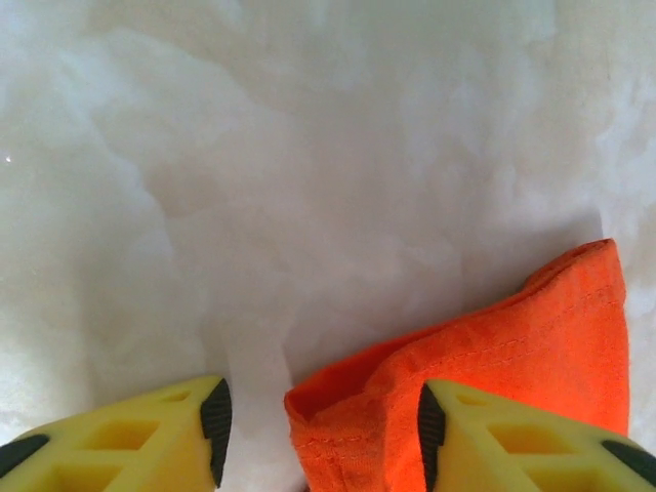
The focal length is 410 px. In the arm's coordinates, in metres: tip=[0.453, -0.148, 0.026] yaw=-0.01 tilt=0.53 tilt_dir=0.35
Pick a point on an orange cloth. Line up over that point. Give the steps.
Orange cloth: at (547, 349)
Spot straight below the gripper: (317, 388)
Gap right in the picture ≈ 0.077 m
Gap up in the picture ≈ -0.005 m, ignoring height (the point only appears above the landing spot because of the viewpoint)
Picture right, in the arm's axes = (cos(yaw), sin(yaw)) = (cos(-0.01), sin(-0.01)) = (1.000, -0.010)
Picture up, in the arm's axes = (-sin(yaw), cos(yaw)) = (0.010, 1.000)
Move = gap right × picture right + gap up × picture up = 0.077 × (1.000, -0.010) + (-0.005) × (0.010, 1.000) = (0.077, -0.006) m
New position = tip + move = (0.453, -0.148) + (0.077, -0.006) = (0.530, -0.154) m
Distance to move = √(0.077² + (-0.006)²) = 0.077 m
Lined up to begin with (within 0.02 m)? 0.077 ≥ 0.02, so no
